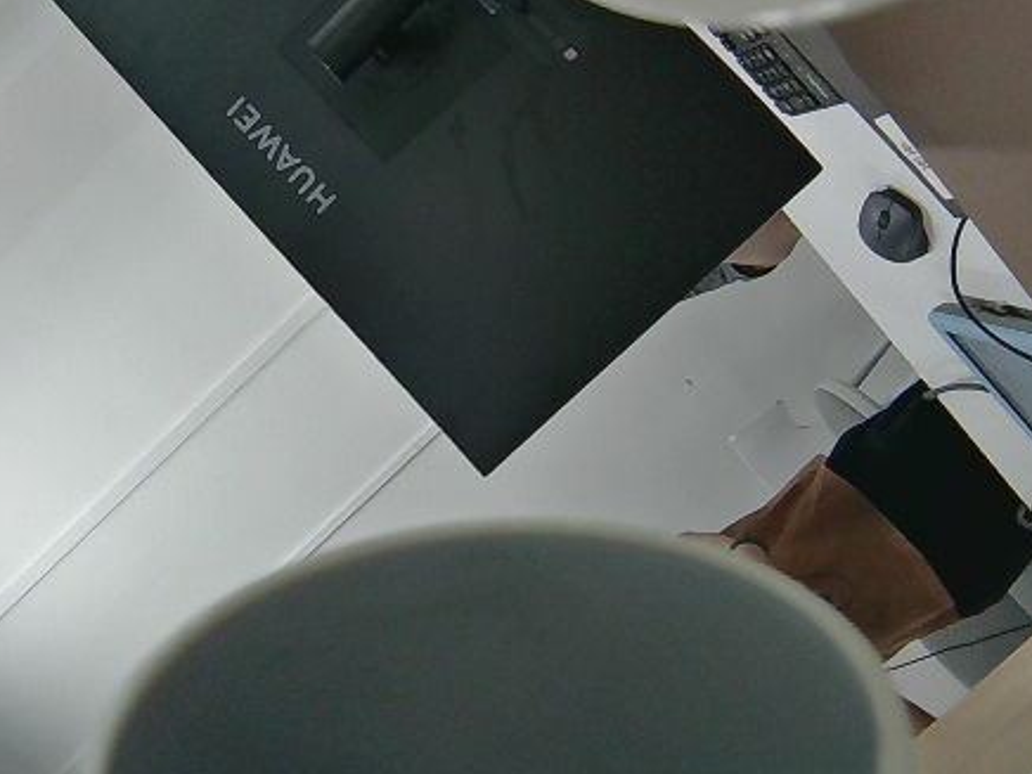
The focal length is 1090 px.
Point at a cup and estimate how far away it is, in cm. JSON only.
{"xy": [502, 732], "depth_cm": 15.6}
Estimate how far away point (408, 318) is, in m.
0.767
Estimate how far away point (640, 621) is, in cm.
14.7
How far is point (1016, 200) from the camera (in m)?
0.634
